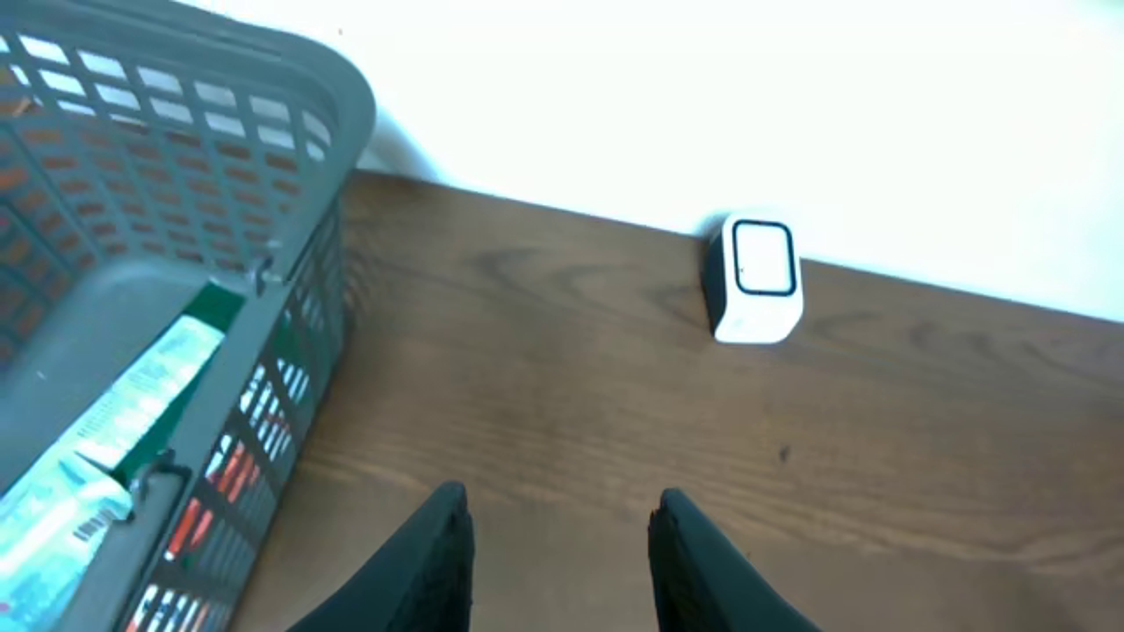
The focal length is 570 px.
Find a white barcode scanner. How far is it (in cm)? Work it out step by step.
Position in the image: (750, 264)
Edge pixels: (753, 216), (753, 343)
Size in the image = 343 − 216 = 127 px
Physical size ≈ 13.7 cm
Distance = focal length × physical size ÷ size in the image = 570 × 13.7 ÷ 127 = 61.5 cm
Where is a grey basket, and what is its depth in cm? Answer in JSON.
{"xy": [185, 116], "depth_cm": 38.2}
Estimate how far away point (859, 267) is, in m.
0.731
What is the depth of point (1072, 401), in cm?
68.8
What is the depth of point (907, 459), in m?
0.601
